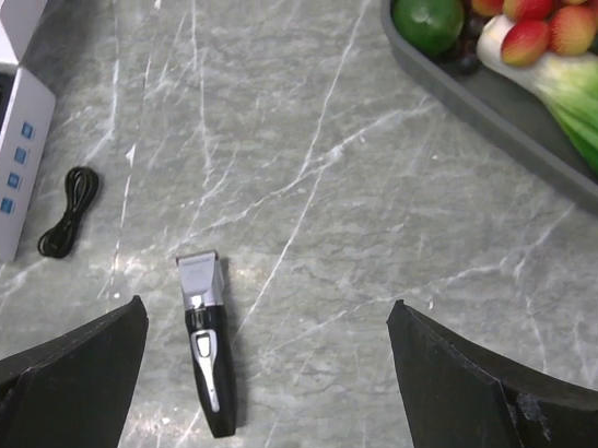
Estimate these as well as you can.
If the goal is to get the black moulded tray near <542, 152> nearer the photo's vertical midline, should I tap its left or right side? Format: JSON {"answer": "right"}
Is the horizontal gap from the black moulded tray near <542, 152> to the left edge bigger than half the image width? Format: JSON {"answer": "yes"}
